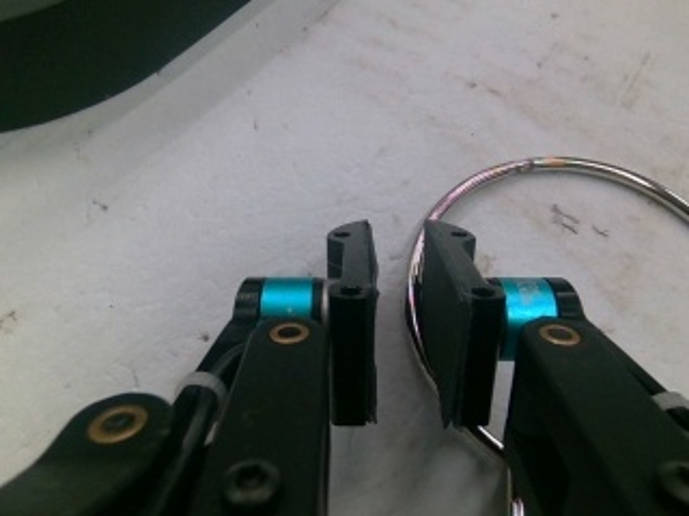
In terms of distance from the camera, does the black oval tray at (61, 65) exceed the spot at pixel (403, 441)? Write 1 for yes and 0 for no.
1
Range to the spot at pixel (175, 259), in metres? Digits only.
0.116
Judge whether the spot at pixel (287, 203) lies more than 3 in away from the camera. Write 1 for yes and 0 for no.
1
